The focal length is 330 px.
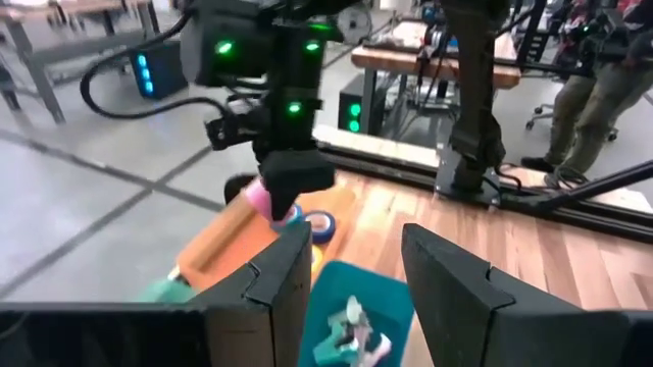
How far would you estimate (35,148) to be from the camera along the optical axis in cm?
242.0

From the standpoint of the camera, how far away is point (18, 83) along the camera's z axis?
10.044 feet

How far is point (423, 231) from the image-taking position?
9.7cm

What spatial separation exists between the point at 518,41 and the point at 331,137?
1.392 metres

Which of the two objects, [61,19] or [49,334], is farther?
[61,19]

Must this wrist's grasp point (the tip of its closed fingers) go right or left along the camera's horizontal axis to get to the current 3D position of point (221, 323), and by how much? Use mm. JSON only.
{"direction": "left", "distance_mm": 23}

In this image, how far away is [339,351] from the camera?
0.390m

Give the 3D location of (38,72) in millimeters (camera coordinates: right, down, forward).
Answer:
(-2456, -963, 2766)

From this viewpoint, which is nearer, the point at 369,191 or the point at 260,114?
the point at 260,114

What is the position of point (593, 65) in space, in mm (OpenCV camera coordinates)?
(1131, -517, 1397)

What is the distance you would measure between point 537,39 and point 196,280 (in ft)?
6.581

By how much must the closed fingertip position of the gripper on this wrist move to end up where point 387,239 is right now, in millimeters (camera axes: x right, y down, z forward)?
(93, 73, 472)

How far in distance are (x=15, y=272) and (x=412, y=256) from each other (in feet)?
6.826

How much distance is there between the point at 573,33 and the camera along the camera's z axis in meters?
1.464

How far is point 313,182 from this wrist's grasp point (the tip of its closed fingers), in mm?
188

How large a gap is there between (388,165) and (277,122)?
47.1 centimetres

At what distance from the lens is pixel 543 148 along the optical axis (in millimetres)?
2599

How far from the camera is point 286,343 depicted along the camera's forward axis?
7.2cm

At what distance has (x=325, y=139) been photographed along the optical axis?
84.7 centimetres

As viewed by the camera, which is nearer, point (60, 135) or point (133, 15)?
point (60, 135)

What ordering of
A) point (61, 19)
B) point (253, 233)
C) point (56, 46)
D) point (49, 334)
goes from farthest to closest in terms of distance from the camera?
point (61, 19)
point (56, 46)
point (253, 233)
point (49, 334)

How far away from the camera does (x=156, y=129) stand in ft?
8.968

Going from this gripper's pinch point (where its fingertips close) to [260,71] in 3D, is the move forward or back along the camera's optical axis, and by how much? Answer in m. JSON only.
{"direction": "forward", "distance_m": 0.178}

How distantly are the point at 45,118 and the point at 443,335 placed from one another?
374.4 centimetres

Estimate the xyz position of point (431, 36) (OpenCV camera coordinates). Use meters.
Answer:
(0.522, -0.767, 1.675)

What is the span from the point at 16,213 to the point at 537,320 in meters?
2.539

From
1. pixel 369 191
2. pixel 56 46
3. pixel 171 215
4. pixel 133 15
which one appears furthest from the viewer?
pixel 133 15
